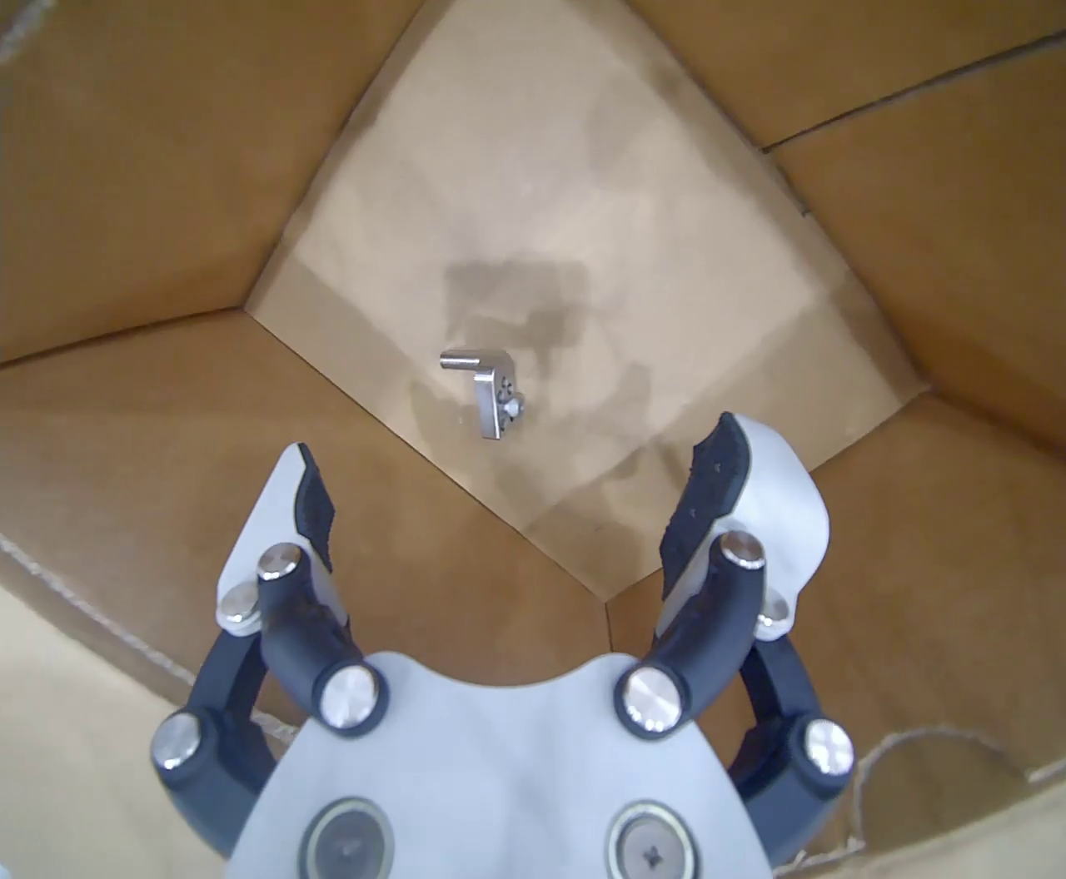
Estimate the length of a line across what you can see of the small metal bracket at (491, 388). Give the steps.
Actual size ≈ 4.1 cm
Endpoints: (469, 349), (511, 421)
Size in the image = sqrt((511 - 469)^2 + (421 - 349)^2) = 83 px
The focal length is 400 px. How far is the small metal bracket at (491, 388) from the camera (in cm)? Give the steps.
Distance from the camera = focal length * actual size / size in the image = 400 * 4.1 / 83 = 19.8 cm
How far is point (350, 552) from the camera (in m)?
0.158
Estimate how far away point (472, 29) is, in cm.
14.8
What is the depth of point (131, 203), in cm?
10.8
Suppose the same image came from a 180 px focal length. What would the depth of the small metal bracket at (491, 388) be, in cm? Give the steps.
Distance from the camera = focal length * actual size / size in the image = 180 * 4.1 / 83 = 8.9 cm
